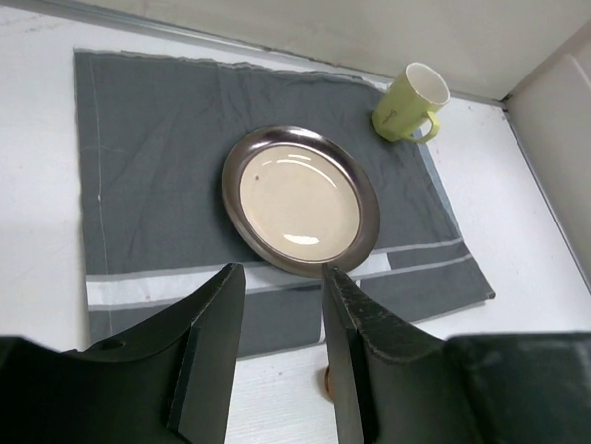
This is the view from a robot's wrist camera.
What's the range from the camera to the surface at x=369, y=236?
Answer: 20.3 inches.
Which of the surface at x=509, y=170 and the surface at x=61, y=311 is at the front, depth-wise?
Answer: The surface at x=61, y=311.
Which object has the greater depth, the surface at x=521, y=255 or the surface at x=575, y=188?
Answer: The surface at x=575, y=188.
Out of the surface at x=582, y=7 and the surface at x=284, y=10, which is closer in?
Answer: The surface at x=284, y=10.
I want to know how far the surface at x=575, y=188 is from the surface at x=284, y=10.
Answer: 26.4 inches.
